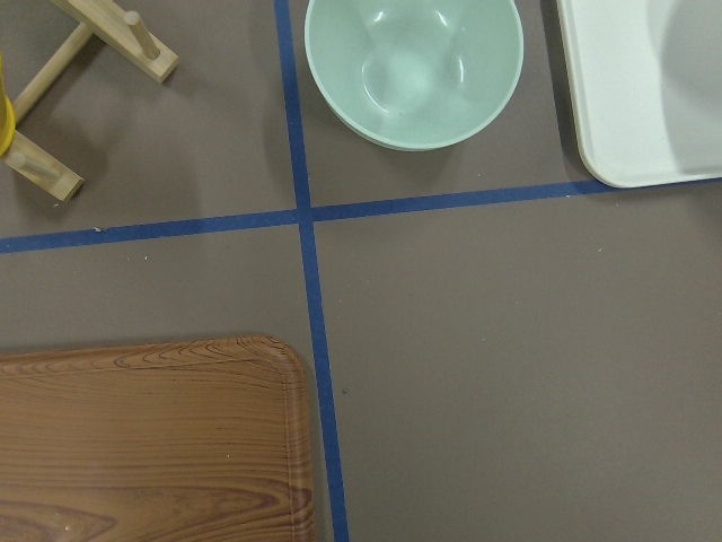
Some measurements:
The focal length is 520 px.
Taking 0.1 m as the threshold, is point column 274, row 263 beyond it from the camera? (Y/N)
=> Y
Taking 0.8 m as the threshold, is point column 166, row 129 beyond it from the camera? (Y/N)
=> N
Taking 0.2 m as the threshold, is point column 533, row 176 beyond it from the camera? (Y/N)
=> Y
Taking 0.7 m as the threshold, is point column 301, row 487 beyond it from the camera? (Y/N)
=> N
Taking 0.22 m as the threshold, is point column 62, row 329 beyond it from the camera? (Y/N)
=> Y
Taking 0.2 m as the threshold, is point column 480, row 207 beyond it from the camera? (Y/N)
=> Y
